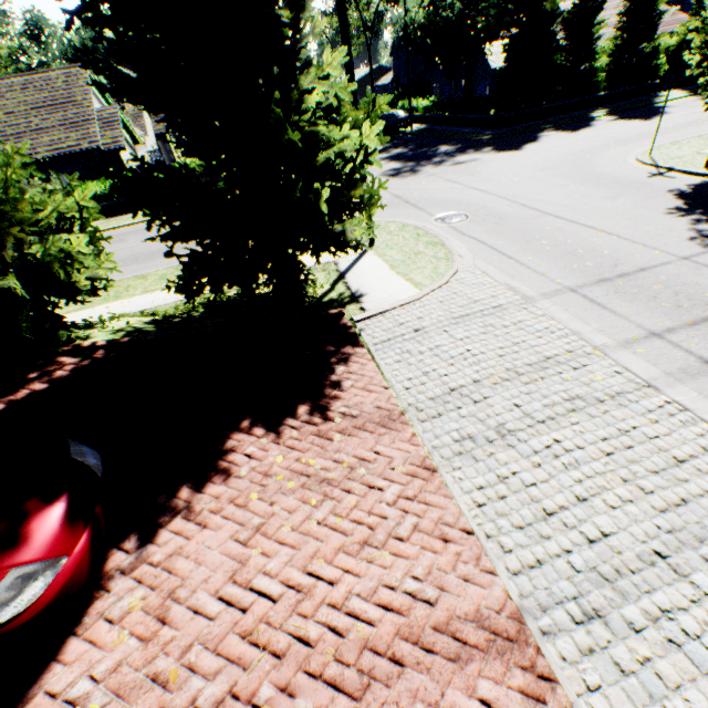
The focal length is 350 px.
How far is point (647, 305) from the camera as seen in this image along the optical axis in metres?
6.40

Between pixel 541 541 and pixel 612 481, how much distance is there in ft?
3.69

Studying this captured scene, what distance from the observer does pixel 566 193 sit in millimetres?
12000

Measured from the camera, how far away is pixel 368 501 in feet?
13.5

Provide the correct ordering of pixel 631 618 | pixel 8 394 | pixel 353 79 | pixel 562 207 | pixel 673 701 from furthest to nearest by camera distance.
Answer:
pixel 562 207 > pixel 353 79 > pixel 8 394 > pixel 631 618 > pixel 673 701

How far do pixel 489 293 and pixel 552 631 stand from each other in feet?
19.4

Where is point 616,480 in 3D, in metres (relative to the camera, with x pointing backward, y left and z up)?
(-3.94, -2.92, -1.41)

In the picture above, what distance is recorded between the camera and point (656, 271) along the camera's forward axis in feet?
23.8

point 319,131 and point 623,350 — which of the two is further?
point 319,131

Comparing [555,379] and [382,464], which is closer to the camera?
[382,464]

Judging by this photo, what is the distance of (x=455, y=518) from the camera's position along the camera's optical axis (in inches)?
155

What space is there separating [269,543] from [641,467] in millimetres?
4202

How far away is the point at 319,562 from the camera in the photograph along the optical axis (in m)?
3.56

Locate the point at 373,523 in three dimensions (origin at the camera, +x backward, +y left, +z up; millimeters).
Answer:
(-3893, -213, -1867)

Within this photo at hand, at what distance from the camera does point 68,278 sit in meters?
6.78

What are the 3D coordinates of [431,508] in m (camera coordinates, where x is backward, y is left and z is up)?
(-4.04, -0.89, -1.76)

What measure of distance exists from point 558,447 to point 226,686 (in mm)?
4146

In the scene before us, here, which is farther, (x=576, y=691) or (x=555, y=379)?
(x=555, y=379)

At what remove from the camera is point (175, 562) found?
3.57m

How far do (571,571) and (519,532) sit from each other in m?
0.52

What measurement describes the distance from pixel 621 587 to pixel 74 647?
15.8ft

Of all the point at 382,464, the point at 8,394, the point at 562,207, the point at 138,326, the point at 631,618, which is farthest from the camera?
the point at 562,207

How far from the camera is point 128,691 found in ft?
9.12
